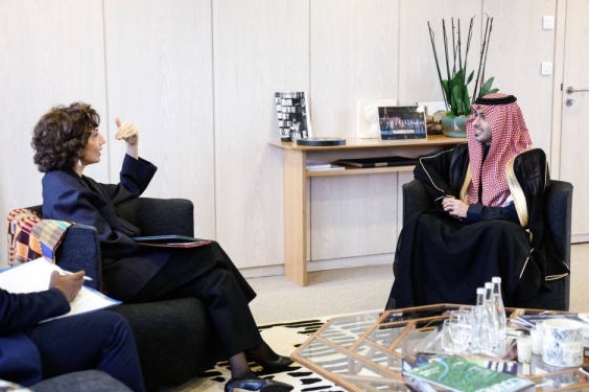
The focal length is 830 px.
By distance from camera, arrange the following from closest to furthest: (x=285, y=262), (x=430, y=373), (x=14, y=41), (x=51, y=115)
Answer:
(x=430, y=373) < (x=51, y=115) < (x=14, y=41) < (x=285, y=262)

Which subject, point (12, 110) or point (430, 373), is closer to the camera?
point (430, 373)

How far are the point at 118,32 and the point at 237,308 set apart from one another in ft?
6.76

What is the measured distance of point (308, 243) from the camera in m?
5.36

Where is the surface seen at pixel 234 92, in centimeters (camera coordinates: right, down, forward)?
(-36, -63, 503)

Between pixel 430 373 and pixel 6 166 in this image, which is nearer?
pixel 430 373

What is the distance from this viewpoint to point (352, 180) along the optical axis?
5.45 m

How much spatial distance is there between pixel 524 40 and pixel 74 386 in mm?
4462

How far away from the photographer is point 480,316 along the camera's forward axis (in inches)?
102

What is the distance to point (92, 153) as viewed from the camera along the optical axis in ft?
11.2

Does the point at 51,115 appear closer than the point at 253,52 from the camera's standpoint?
Yes

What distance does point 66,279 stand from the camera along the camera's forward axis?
8.94 feet

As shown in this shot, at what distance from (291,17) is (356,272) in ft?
5.50

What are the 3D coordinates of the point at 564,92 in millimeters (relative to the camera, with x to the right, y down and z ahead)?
(1951, -747, 5978)

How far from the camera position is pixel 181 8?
4832 mm

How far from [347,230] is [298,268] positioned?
566 millimetres

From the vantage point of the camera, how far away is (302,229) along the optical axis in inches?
196

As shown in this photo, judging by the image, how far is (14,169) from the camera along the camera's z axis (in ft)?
15.1

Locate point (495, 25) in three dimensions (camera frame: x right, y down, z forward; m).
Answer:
(1.39, -1.17, 5.71)

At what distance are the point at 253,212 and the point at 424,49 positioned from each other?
5.23ft

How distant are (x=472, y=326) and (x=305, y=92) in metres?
2.86

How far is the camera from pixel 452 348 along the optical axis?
8.37 ft

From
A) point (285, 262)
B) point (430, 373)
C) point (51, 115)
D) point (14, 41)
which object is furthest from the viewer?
point (285, 262)
